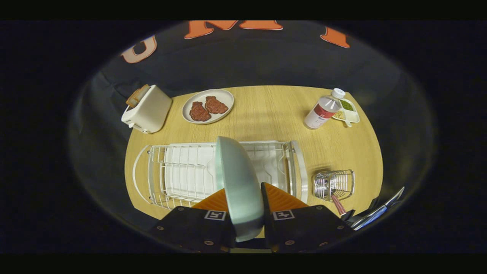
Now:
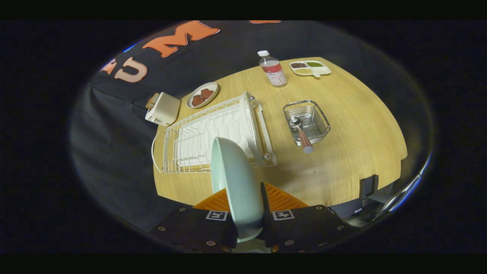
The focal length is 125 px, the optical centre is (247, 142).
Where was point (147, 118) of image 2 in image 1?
[124, 120]
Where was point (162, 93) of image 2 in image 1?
[153, 87]
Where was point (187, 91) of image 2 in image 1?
[184, 90]
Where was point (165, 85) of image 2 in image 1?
[161, 75]
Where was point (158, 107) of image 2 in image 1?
[142, 106]
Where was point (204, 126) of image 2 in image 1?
[208, 155]
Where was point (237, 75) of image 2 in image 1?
[259, 92]
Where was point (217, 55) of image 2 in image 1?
[240, 56]
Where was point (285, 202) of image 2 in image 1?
on the gripper
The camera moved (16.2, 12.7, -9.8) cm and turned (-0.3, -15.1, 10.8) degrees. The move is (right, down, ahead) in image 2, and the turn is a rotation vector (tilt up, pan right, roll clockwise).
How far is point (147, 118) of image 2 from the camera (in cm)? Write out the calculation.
In image 1: (124, 120)
Lens distortion: too large to triangulate
Estimated depth ≈ 50.3 cm
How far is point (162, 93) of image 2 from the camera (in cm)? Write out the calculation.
In image 1: (153, 87)
Lens distortion: too large to triangulate
Estimated depth ≈ 53.5 cm
